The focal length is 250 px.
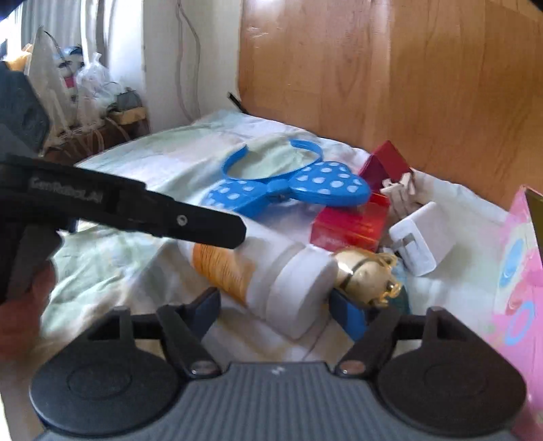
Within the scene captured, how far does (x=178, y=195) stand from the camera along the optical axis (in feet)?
0.86

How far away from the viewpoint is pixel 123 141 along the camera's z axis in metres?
0.59

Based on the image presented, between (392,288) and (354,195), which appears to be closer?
(392,288)

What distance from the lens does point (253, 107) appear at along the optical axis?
52.5 centimetres

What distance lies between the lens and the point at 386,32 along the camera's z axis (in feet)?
0.86

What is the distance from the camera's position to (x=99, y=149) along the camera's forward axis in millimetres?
559

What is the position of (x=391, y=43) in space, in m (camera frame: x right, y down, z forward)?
(0.171, -0.291, 0.270)

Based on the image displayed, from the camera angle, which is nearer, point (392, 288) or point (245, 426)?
point (245, 426)

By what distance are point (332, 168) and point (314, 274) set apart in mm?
145

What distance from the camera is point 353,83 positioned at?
1.154ft

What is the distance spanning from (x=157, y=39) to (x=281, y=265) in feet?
2.41

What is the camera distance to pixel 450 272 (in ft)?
0.60

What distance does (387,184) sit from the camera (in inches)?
9.82

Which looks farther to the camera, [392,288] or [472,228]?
[472,228]

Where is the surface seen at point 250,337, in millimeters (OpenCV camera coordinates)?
(-16, 60, 142)

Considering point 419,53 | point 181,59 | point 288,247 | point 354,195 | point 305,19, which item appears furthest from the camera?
point 181,59

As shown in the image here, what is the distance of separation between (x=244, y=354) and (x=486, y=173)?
411 millimetres

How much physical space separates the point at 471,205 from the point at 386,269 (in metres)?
0.25

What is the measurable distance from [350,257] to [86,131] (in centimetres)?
75.8

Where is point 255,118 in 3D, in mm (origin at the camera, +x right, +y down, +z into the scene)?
(-49, -266, 525)

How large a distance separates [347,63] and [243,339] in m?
0.42

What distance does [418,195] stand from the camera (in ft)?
0.93

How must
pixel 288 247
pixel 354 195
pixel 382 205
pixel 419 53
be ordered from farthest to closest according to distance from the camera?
pixel 419 53, pixel 382 205, pixel 354 195, pixel 288 247
